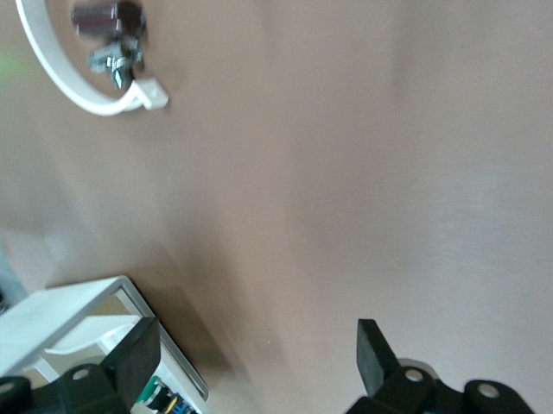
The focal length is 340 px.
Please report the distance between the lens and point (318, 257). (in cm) Roughly 33.7 centimetres
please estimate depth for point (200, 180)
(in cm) Roughly 35.9 centimetres
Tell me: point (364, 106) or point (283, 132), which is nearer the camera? Point (364, 106)
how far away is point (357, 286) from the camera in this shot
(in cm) Roughly 33.2 centimetres
